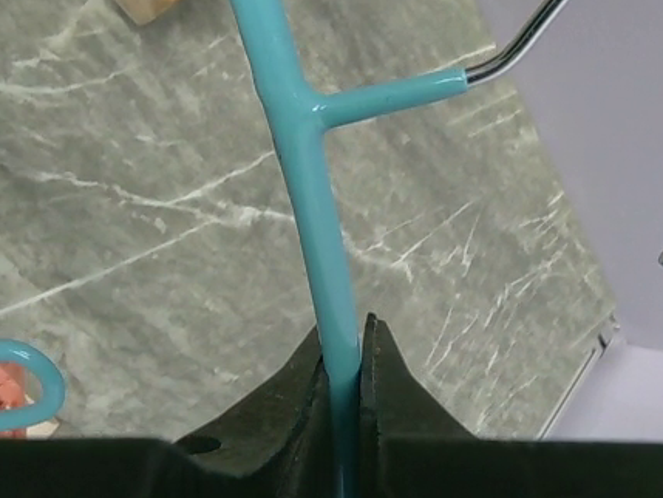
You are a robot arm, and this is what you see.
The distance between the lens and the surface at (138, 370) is 0.363 m.
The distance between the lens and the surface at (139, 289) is 0.360 m.
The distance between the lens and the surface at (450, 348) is 0.508 m.
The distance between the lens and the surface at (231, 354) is 0.395 m.
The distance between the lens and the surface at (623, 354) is 0.675 m.
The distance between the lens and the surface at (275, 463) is 0.066 m.
